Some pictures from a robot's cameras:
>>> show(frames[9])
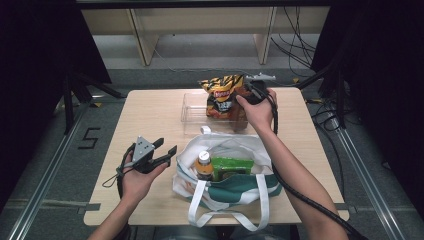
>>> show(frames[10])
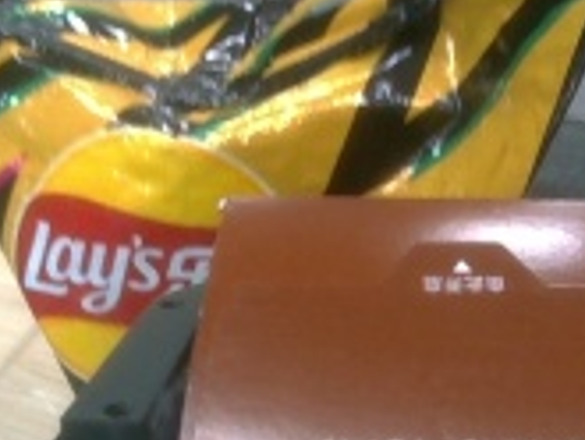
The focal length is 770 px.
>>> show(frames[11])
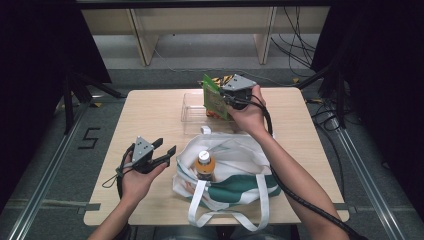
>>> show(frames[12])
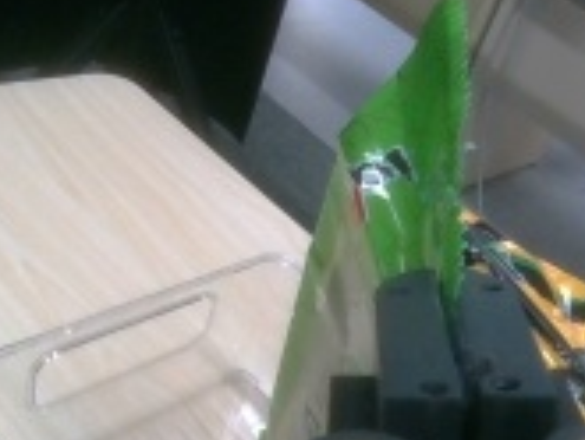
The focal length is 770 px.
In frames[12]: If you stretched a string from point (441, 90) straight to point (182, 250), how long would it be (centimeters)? 34
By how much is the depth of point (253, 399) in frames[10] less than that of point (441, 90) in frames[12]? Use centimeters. 5
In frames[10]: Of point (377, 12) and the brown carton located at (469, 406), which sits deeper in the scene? point (377, 12)
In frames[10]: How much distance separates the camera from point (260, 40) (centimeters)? 16
